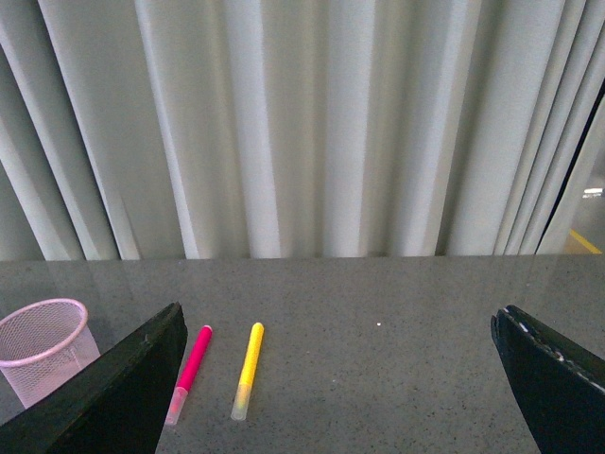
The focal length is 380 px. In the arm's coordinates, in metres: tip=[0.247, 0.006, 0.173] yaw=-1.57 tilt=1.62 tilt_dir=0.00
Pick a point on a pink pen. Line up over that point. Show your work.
Pink pen: at (188, 374)
Where the gripper would land: below the image
Gap right in the image ~ -0.147 m
Gap up in the image ~ 0.229 m
Image right, in the arm's axes = (cos(yaw), sin(yaw)) = (cos(-1.57), sin(-1.57)) = (0.001, -1.000)
Image up, in the arm's axes = (-sin(yaw), cos(yaw)) = (1.000, 0.001)
Move = gap right * image right + gap up * image up = -0.147 * (0.001, -1.000) + 0.229 * (1.000, 0.001) = (0.229, 0.147) m
Target = tip + move = (0.247, 0.006) + (0.229, 0.147) = (0.476, 0.153) m
Distance to move = sqrt(0.229**2 + 0.147**2) = 0.272 m
Lined up before moving (within 0.02 m)? 0.272 >= 0.02, so no
